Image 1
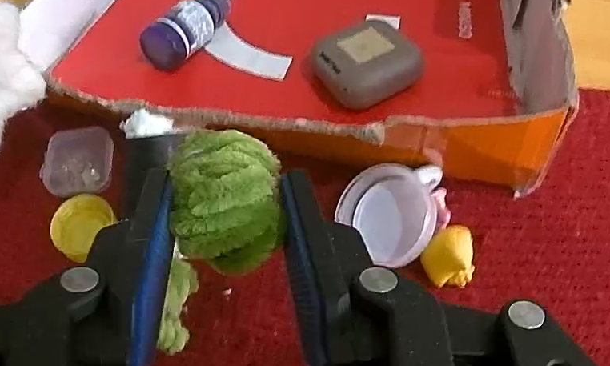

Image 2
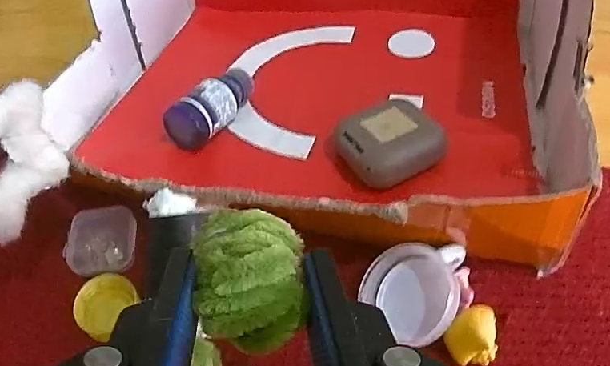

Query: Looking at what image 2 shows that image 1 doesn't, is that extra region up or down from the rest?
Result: up
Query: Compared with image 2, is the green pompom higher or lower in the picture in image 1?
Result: higher
